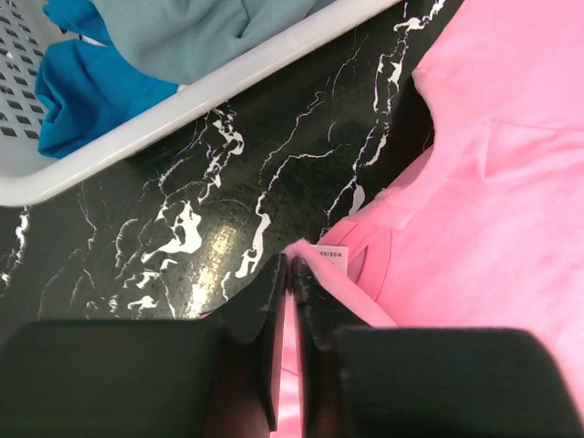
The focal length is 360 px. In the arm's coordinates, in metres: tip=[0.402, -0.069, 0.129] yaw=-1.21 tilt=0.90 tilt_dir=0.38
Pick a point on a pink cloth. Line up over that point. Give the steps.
Pink cloth: at (471, 242)
Where the gripper would land: (293, 253)
Gap right in the picture ≈ 0.130 m
Gap up in the picture ≈ 0.010 m
Picture right, in the arm's axes = (cos(yaw), sin(yaw)) = (cos(-1.21), sin(-1.21)) = (0.353, -0.936)
Picture up, in the arm's axes = (-sin(yaw), cos(yaw)) = (0.936, 0.353)
Move = gap right × picture right + gap up × picture up = 0.130 × (0.353, -0.936) + 0.010 × (0.936, 0.353) = (0.055, -0.118) m
Goal = tip + move = (0.402, -0.069) + (0.055, -0.118) = (0.457, -0.187) m
Distance to move = √(0.055² + (-0.118)²) = 0.130 m
Lined up before the move (within 0.02 m)? 0.130 ≥ 0.02, so no
